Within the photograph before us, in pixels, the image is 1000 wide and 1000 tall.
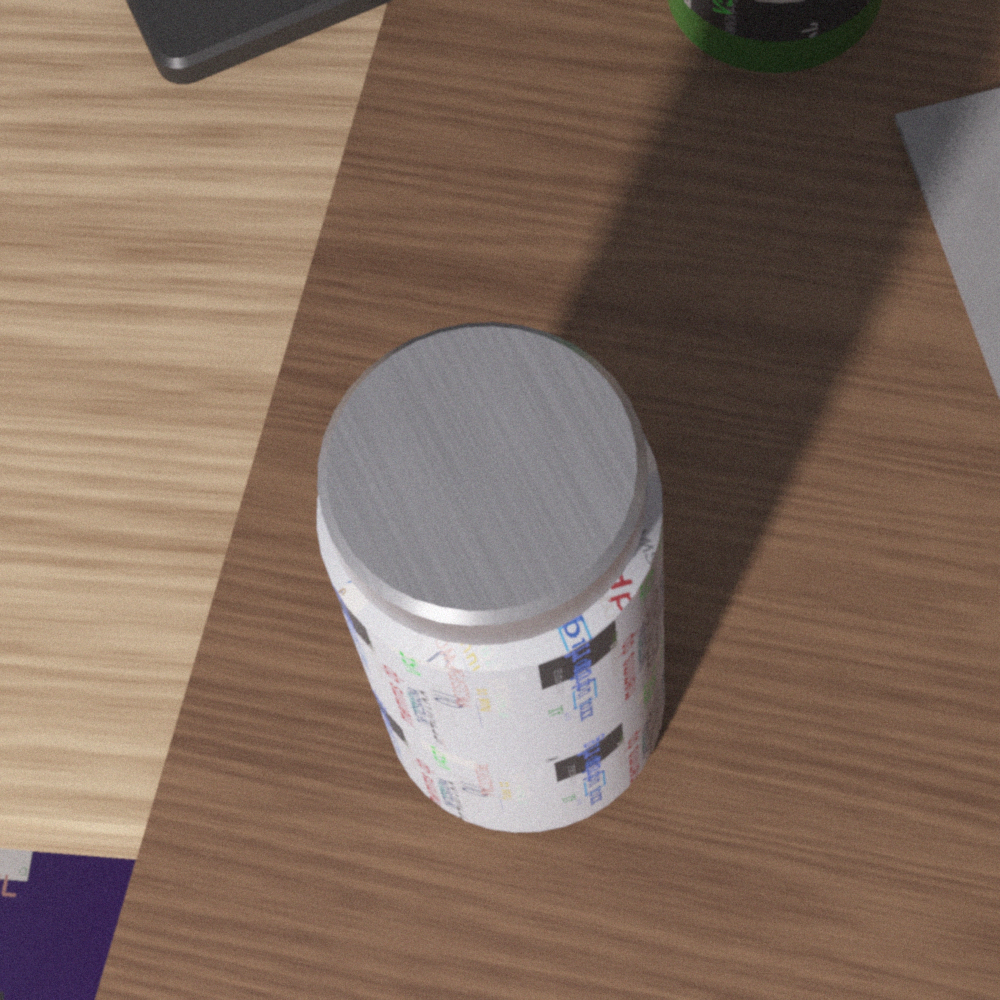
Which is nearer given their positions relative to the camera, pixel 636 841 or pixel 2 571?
pixel 636 841

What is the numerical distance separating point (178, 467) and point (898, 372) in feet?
0.614

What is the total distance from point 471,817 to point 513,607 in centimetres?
13.4

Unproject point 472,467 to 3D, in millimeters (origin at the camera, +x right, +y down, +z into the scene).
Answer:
(-5, -6, 429)

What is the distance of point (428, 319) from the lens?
1.983ft

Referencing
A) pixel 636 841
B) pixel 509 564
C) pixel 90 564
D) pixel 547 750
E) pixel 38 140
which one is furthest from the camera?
pixel 38 140

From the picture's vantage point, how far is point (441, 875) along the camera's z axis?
54.6cm

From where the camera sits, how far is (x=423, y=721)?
478 millimetres

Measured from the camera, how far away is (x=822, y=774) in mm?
549

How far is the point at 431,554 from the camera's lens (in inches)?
16.63

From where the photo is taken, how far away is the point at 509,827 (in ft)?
1.769

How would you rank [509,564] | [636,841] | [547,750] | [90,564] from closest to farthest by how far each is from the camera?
[509,564], [547,750], [636,841], [90,564]

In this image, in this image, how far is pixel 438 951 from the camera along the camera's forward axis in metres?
0.539

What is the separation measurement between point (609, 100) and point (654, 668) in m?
0.194

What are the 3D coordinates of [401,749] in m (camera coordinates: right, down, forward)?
(-0.023, 0.057, 0.526)

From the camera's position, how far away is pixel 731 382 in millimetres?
591

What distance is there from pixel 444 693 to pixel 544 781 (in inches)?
2.47

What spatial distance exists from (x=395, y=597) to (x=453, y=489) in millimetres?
23

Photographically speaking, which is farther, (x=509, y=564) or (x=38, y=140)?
(x=38, y=140)

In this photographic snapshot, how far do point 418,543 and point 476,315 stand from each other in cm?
18.9

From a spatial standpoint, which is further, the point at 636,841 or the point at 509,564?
the point at 636,841

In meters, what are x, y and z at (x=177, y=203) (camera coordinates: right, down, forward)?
(-0.088, -0.081, 0.625)

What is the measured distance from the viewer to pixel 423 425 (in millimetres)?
433
